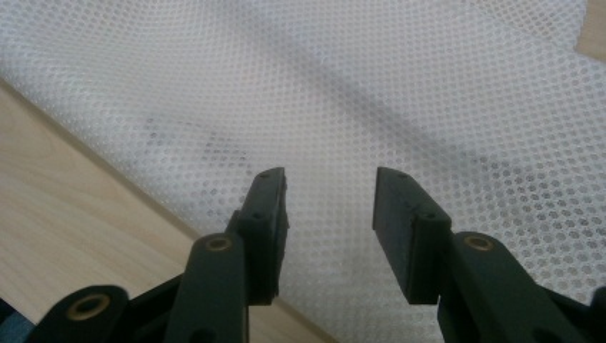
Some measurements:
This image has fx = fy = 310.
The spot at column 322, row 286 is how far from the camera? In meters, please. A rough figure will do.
Close to 0.14 m.
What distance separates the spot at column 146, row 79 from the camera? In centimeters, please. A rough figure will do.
I'd estimate 19 cm.
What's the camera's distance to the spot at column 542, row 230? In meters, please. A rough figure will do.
Its depth is about 0.15 m.
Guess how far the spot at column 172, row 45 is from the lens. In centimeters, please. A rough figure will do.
20 cm, roughly.
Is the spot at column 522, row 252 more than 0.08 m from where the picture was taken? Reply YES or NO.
YES.
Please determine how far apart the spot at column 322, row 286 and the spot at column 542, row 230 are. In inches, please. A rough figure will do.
About 4 in apart.
